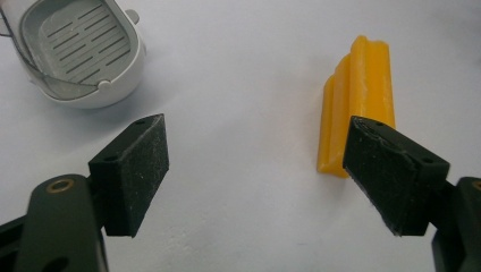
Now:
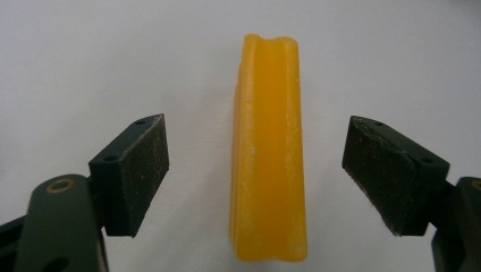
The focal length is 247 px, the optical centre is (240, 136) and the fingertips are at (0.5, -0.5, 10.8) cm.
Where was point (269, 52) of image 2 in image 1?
[372, 48]
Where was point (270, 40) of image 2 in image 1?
[372, 41]
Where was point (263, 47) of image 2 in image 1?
[368, 45]
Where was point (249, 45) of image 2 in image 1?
[359, 44]
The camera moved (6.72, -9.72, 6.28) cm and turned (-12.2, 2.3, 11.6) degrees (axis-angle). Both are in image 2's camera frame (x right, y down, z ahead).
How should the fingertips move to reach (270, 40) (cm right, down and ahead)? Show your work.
Match in image 1: (372, 41)
Lens distortion: small
Without the rotation = (372, 41) rotated by (12.2, -2.3, -11.6) degrees = (346, -51)
Shift in y = -51 - 40 = -91 px
Pixels from centre = -51 - 136 = -187 px
Depth = (focal length * move down - pixels from centre * move ahead) / shift = (247 * (-9.72) - (-187) * 6.28) / (-91) = (-2400.84 - (-1174.36)) / (-91) = -1226.48 / (-91) = 13.5 cm
Right of the camera = (x - centre x) * depth / focal length = (270 - 240) * 13.5 / 247 = 1.6 cm
Down from the camera = (y - centre y) * depth / focal length = (40 - 136) * 13.5 / 247 = -5.2 cm
From the fingertips = (right, down, depth) - fingertips = (1.6, -5.2, 13.5) - (0.5, -0.5, 10.8) = (1.1, -4.7, 2.7) cm
Would the fingertips close on that exact spot? no
